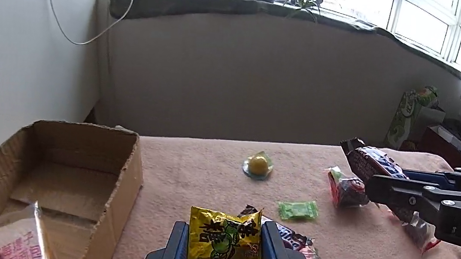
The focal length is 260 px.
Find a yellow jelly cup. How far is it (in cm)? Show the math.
Position in the image: (258, 164)
Opposite edges: (248, 176), (268, 156)
Size in the image = √((268 − 248)² + (176 − 156)²) = 28 px
Real size ≈ 3.7 cm
Depth = focal length × real size / size in the image = 260 × 3.7 / 28 = 34.4 cm
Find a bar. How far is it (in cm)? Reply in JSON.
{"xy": [369, 163], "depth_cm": 16.7}
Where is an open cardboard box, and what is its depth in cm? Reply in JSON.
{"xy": [118, 201], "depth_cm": 21.4}
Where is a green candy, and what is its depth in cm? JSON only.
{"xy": [297, 211], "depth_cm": 29.1}
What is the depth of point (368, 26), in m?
0.715
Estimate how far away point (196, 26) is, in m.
0.665
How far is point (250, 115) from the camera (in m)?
0.850
